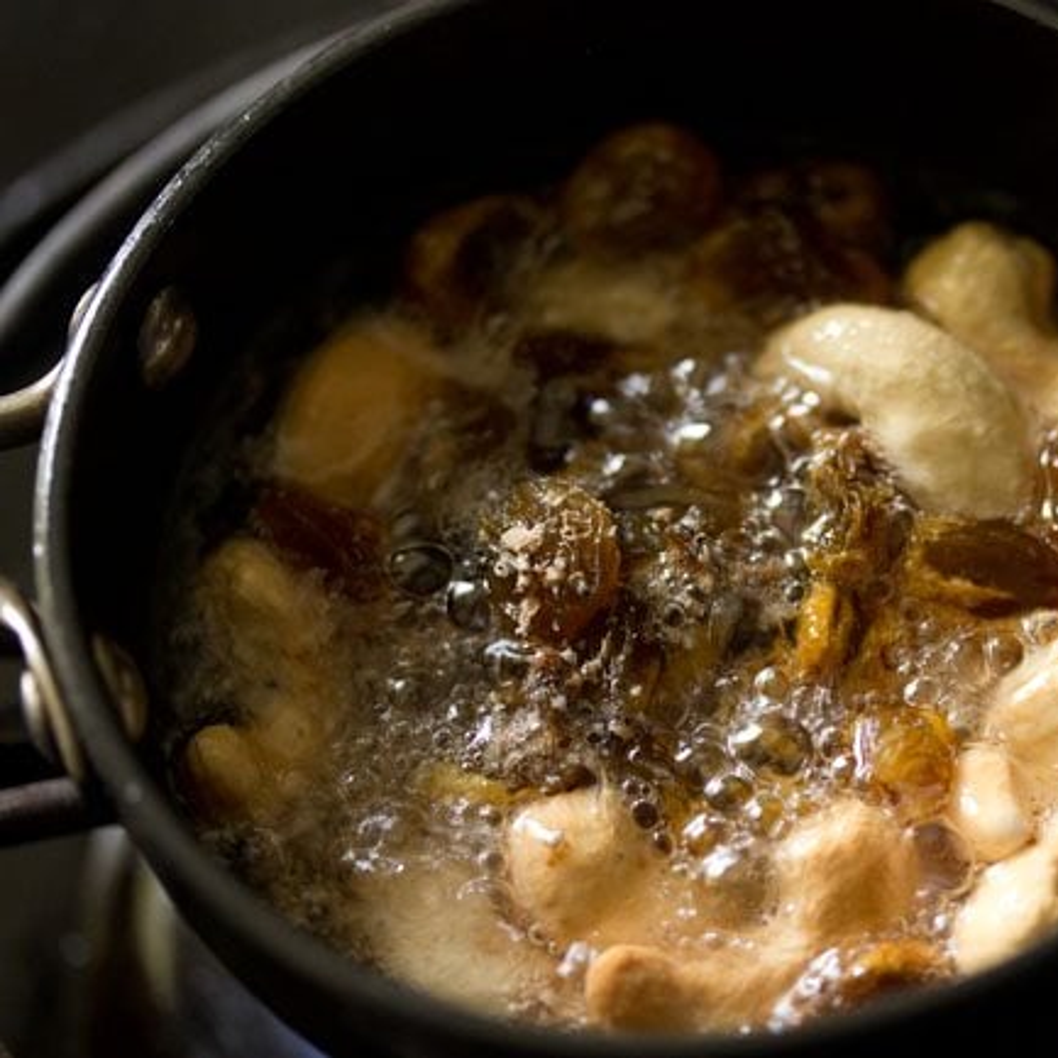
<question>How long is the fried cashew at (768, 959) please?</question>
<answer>about 0.027 metres</answer>
